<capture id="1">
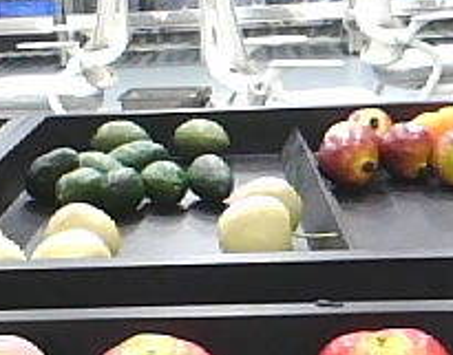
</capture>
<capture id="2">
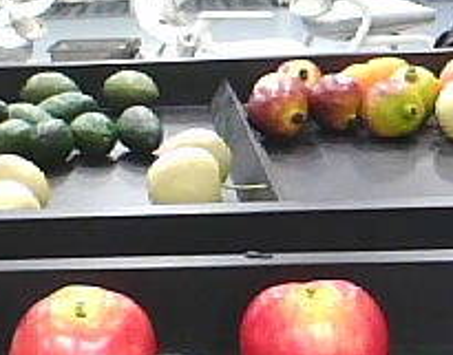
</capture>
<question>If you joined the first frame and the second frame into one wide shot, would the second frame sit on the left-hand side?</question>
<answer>no</answer>
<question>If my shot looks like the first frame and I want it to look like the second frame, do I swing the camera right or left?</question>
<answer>right</answer>
